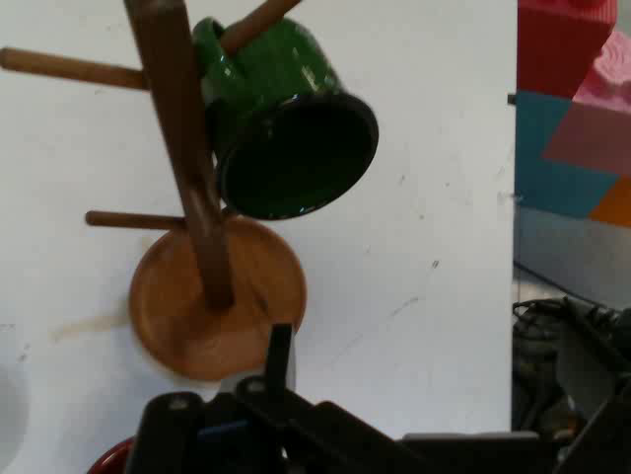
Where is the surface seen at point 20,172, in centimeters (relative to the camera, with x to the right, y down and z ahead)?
(-28.2, -6.1, 57.4)

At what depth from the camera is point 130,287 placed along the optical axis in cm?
50.8

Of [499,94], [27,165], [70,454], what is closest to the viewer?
[70,454]

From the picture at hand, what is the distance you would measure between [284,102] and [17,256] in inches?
14.43

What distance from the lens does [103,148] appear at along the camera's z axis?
0.592 m

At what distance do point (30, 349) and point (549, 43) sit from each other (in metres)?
0.792

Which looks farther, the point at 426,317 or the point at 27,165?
the point at 27,165

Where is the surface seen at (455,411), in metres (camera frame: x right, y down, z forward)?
(0.112, 0.141, 0.483)

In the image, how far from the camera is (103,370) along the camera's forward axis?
19.26 inches

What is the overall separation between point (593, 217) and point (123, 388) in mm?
1072

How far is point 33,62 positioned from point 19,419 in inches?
12.70

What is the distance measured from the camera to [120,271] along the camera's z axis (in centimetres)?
53.2

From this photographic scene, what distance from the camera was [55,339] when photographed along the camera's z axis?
1.637 ft

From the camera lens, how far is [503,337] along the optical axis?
515 mm

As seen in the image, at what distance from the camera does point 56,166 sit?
0.579m

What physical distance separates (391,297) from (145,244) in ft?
0.748

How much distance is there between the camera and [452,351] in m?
0.506

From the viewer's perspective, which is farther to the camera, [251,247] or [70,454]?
[251,247]

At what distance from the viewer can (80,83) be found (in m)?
0.629

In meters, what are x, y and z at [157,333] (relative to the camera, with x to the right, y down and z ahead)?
(-0.131, 0.080, 0.493)

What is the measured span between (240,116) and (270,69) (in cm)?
2.7

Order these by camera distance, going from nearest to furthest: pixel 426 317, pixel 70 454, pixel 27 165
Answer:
pixel 70 454 → pixel 426 317 → pixel 27 165

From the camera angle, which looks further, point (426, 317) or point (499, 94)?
point (499, 94)
